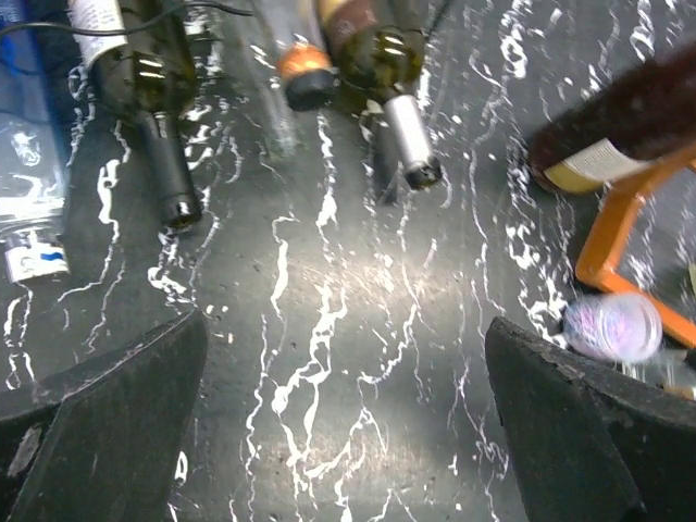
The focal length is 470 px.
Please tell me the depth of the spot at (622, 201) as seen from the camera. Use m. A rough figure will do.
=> 0.44
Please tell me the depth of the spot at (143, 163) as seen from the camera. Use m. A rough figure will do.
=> 0.38
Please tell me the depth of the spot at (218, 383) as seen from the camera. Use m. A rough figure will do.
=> 0.37
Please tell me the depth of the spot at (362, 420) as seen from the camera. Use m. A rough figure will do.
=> 0.39
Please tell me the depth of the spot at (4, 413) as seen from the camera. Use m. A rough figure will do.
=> 0.07
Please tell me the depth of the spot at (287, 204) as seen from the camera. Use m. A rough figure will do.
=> 0.40
